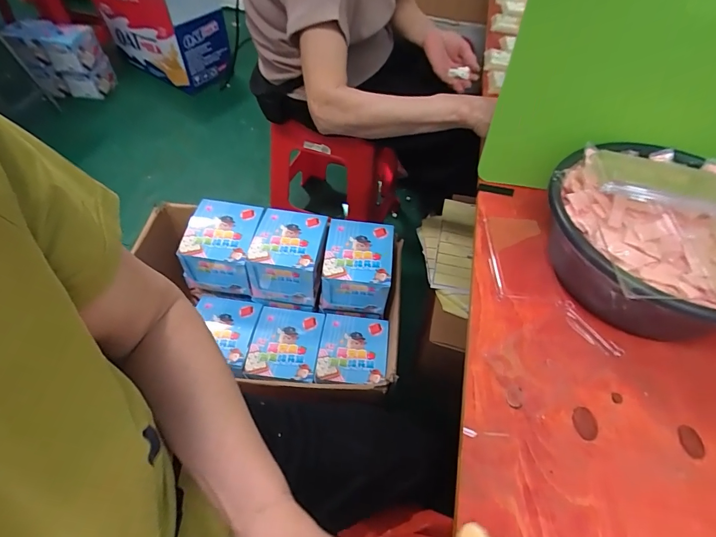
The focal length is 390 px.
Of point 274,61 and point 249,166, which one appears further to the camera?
point 249,166

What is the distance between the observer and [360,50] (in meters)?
0.857

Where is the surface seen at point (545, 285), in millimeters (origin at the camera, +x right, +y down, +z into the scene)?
(228, 21, 479)

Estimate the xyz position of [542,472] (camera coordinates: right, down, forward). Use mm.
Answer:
(166, 183, 354)

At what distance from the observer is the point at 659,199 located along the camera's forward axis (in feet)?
1.446

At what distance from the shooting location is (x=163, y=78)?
6.093 feet

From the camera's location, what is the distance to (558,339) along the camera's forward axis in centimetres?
44.1

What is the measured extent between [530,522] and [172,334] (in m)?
0.338

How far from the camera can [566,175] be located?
1.515ft

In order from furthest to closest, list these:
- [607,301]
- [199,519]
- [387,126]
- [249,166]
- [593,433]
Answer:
1. [249,166]
2. [387,126]
3. [607,301]
4. [593,433]
5. [199,519]

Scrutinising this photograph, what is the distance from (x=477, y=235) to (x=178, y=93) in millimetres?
1873

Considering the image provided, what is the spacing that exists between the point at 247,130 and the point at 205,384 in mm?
1526

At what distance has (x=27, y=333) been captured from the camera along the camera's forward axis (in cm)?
18.9

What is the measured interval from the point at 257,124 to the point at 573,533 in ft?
5.199

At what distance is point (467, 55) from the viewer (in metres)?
0.792

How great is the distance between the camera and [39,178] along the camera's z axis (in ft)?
0.680

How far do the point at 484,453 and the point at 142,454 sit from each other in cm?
28.1

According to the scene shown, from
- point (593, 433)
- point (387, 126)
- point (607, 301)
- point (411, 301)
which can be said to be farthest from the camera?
point (411, 301)

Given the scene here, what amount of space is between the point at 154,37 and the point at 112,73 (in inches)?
13.64

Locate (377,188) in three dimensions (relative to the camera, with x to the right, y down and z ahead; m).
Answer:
(0.071, -0.292, 1.441)

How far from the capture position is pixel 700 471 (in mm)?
365

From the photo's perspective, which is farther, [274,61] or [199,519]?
[274,61]

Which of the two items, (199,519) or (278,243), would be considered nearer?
(199,519)
